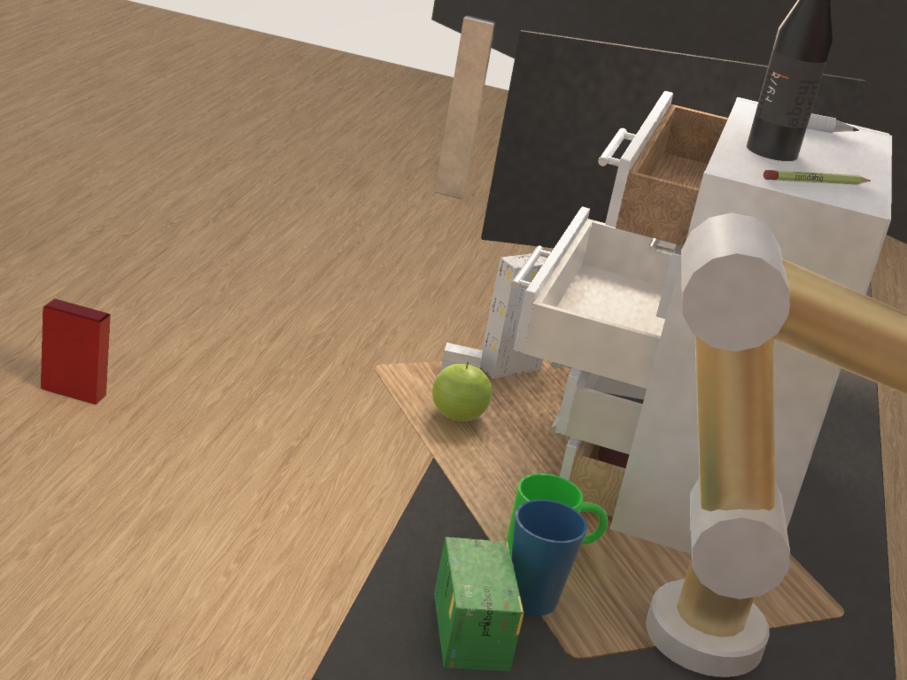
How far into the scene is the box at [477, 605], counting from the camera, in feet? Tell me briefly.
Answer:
Close to 4.4 ft.
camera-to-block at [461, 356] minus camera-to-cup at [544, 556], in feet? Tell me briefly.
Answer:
Roughly 1.6 ft farther from the camera.
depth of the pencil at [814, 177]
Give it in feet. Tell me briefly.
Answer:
Looks like 4.8 ft.
